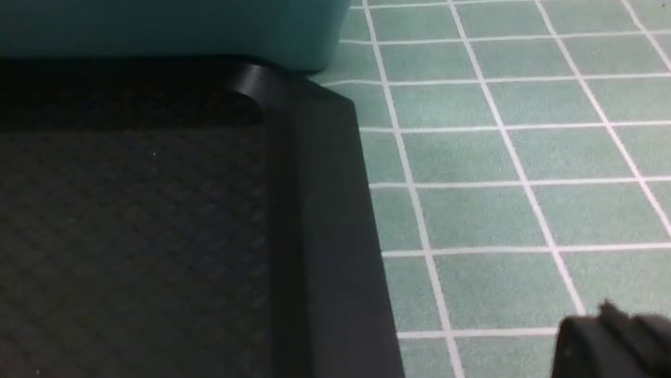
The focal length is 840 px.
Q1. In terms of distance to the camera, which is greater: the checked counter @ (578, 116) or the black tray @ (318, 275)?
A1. Given the checked counter @ (578, 116) and the black tray @ (318, 275), the farther one from the lens is the checked counter.

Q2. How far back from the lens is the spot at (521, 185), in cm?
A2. The z-distance from the camera to the spot at (521, 185) is 35 cm.

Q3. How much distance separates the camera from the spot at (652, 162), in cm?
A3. The spot at (652, 162) is at a depth of 36 cm.

